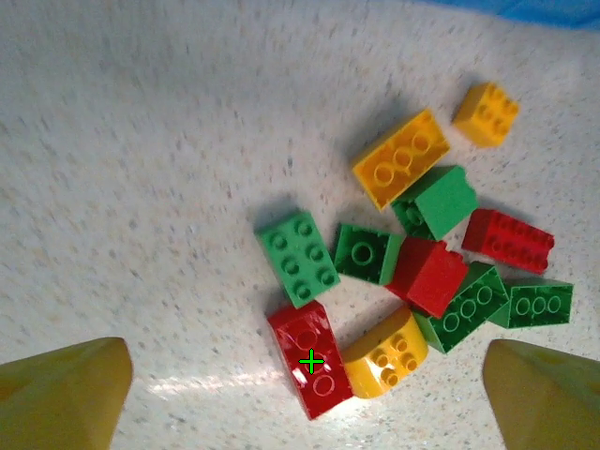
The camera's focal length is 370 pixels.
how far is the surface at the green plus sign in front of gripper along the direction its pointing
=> 86mm
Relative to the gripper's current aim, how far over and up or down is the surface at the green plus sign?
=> 4mm right / 96mm down
